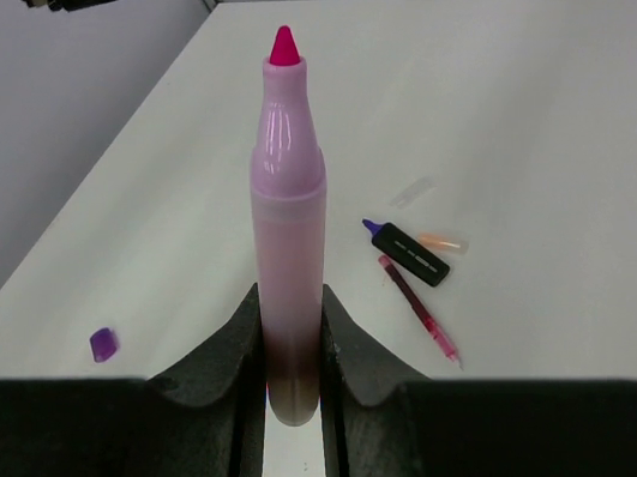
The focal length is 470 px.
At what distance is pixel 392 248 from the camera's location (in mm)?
435

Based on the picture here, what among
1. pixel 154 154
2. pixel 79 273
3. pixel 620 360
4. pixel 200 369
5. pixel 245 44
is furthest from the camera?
pixel 245 44

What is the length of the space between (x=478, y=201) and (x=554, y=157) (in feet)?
0.261

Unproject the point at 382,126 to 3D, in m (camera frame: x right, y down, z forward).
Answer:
(0.072, -0.128, 0.535)

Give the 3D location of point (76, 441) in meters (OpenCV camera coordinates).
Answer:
(-0.017, 0.014, 0.031)

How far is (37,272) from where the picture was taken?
637 millimetres

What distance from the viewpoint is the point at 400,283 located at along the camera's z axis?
0.422 m

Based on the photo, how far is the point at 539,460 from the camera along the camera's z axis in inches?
1.25

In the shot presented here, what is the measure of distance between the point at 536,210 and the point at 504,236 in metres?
0.037

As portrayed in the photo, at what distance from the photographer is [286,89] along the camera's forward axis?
0.078 meters

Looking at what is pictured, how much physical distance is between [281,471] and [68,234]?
0.469 m

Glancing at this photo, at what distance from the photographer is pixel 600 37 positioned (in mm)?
488

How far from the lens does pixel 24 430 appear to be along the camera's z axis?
0.104ft

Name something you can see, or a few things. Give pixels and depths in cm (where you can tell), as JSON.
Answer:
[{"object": "lilac marker", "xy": [288, 206], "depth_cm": 8.5}, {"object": "pale orange clear cap", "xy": [443, 241]}]

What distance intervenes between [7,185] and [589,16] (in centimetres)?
79.5

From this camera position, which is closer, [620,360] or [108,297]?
[620,360]

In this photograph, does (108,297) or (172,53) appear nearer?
(108,297)

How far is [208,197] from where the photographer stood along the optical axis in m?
0.584
